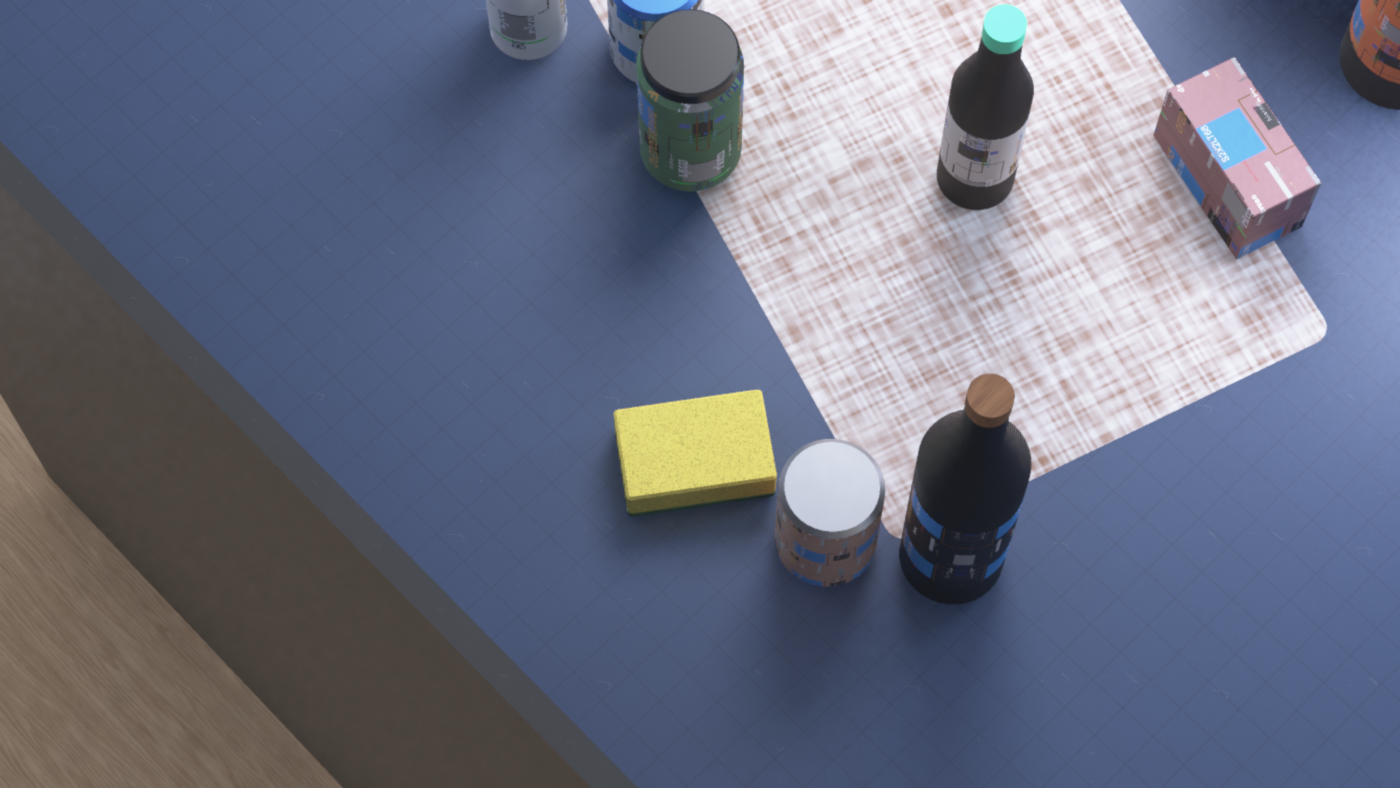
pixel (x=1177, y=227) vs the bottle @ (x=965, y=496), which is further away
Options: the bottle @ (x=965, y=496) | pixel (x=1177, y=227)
pixel (x=1177, y=227)
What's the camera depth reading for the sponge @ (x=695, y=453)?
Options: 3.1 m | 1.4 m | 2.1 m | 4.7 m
2.1 m
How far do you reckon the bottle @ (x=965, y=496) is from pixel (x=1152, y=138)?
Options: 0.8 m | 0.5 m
0.5 m
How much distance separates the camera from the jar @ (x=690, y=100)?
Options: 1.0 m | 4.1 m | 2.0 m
2.0 m
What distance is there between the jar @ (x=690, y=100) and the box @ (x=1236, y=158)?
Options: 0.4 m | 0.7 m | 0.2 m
0.4 m
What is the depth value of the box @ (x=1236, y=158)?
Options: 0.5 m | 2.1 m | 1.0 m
2.1 m
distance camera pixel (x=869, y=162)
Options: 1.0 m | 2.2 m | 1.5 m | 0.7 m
2.2 m
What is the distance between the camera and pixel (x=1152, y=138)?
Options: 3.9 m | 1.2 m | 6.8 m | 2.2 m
2.2 m
